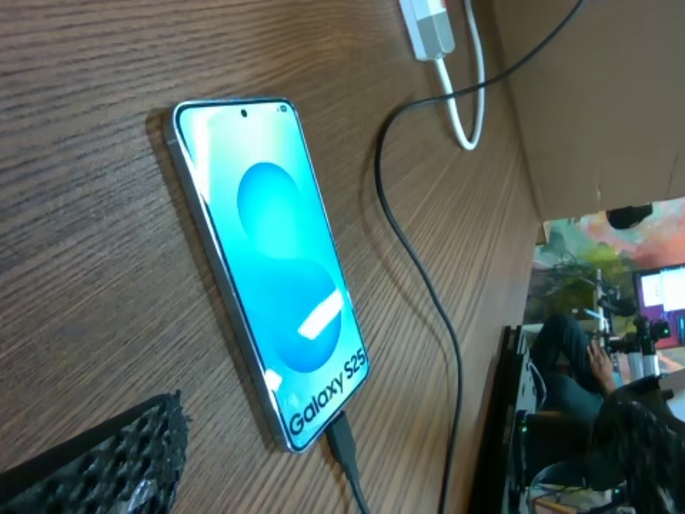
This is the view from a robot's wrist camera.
Operator: Please, the length of the phone @ column 236, row 137 (centimetres)?
Robot: 14.3 cm
Operator: From the camera, how far is the phone @ column 236, row 137 (centimetres)?
Robot: 18.1 cm
